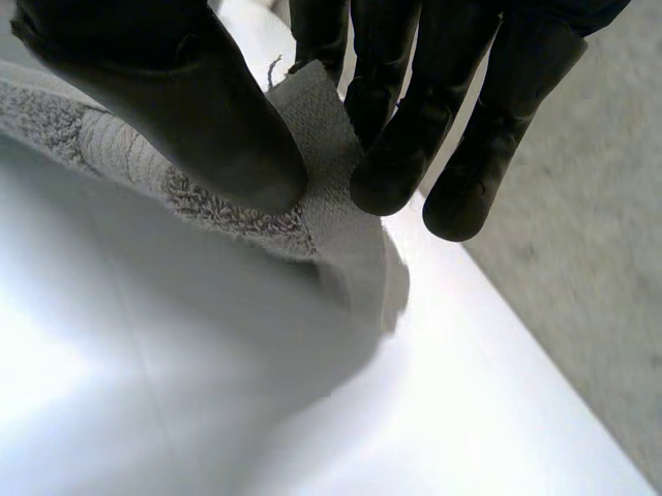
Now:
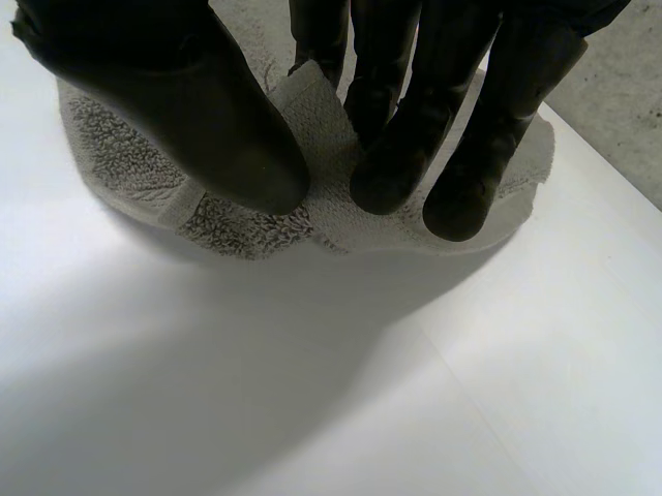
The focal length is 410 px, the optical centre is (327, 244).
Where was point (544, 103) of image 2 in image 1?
hidden
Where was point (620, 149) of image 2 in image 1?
[503, 277]
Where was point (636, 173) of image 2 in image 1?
[516, 301]
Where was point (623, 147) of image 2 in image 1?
[506, 276]
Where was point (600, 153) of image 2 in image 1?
[488, 278]
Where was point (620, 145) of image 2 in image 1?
[503, 274]
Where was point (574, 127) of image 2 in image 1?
[468, 252]
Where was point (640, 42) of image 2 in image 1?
[518, 190]
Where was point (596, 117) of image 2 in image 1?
[485, 246]
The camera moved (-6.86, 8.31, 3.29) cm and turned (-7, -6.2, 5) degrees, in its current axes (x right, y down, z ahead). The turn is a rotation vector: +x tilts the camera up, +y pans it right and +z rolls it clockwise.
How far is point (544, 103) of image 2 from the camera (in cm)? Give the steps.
Same point in image 1: hidden, so can't triangulate
Estimated depth ≈ 60.7 cm
